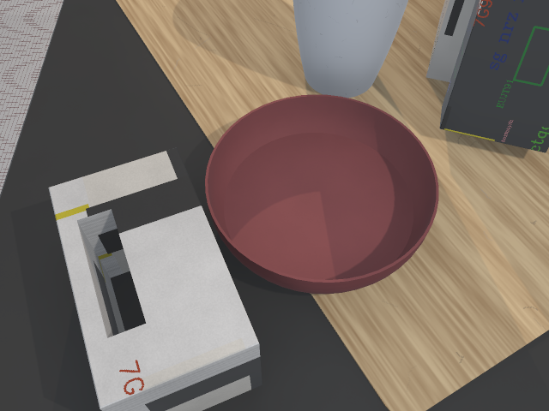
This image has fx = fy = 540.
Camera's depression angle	56 degrees
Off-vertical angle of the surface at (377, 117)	3 degrees
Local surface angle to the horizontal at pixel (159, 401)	90 degrees
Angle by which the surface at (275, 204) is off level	0 degrees
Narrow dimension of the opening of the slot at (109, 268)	17mm
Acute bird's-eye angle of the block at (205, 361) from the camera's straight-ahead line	23 degrees
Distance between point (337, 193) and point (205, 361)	152mm
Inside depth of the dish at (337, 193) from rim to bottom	27mm
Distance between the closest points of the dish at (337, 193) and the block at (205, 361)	6mm
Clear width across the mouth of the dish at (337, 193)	130mm
